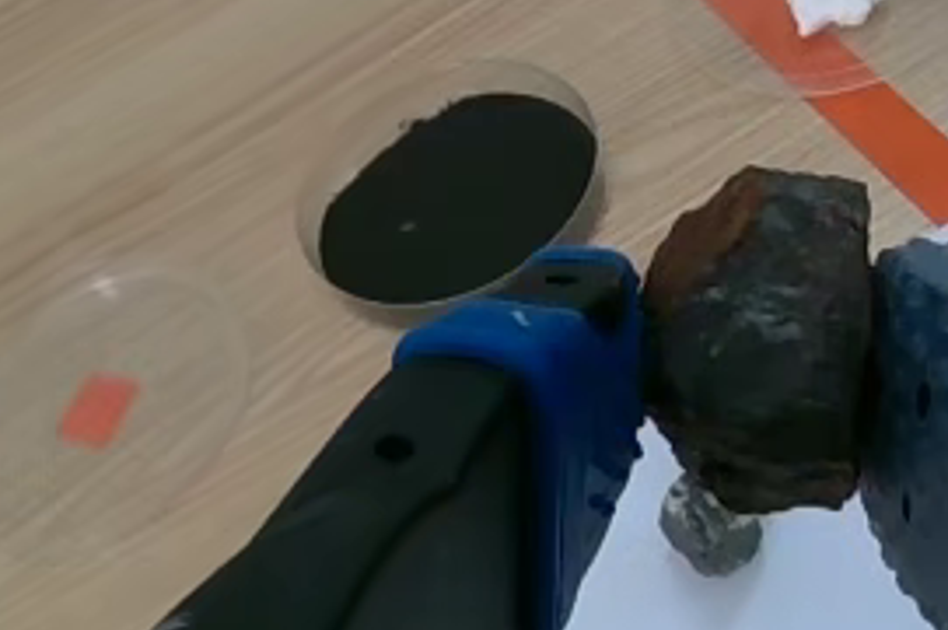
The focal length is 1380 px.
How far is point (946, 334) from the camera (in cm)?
12.6
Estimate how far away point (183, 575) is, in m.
0.339
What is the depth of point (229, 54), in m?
0.456
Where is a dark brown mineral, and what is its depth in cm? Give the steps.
Position in the image: (764, 316)
Opposite edges: (760, 169), (760, 512)
Span in the image = 512 - 169 = 343 px
Real span ≈ 3.6 cm
Depth = focal length · real span / span in the image = 1380 · 3.6 / 343 = 14.5 cm
